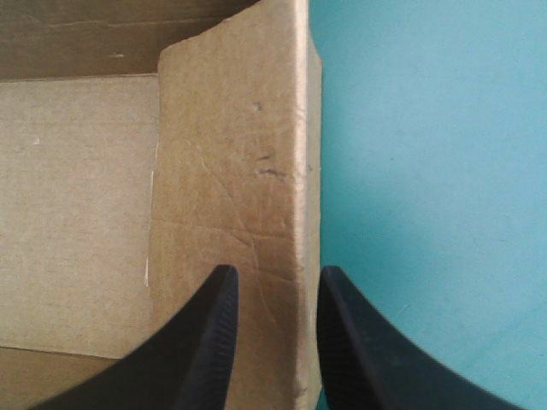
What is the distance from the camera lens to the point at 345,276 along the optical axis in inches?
4.37

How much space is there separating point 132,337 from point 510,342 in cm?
21.1

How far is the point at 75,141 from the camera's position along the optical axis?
27.3 centimetres

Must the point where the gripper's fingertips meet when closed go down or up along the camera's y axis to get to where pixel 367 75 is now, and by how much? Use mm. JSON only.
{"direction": "up", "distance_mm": 95}

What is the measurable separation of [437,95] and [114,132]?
0.19m

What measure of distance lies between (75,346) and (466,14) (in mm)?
303

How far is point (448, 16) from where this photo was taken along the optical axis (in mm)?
236

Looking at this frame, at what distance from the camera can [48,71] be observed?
0.26m

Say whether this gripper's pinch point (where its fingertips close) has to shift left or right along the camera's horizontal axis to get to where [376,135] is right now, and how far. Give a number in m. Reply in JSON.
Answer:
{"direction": "right", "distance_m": 0.058}

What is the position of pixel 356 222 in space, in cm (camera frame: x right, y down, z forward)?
(4.8, 2.1, 23.9)

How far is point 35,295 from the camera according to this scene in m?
0.27

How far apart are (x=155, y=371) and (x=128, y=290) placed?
0.679 ft

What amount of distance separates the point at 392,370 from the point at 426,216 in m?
0.17

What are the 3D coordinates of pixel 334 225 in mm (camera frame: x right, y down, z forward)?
(36, 23, 242)

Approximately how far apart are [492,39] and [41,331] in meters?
0.32

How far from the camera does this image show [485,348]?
0.722 ft

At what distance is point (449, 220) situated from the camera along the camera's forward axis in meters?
0.23

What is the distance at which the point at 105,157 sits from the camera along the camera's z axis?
268mm

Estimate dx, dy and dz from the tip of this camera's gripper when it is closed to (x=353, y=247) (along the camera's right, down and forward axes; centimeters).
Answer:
(4.4, 0.3, 11.6)

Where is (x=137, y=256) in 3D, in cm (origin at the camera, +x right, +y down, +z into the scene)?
(-8.3, 4.4, 26.1)

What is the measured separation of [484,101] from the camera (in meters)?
0.23

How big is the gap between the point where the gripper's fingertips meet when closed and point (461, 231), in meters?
0.14
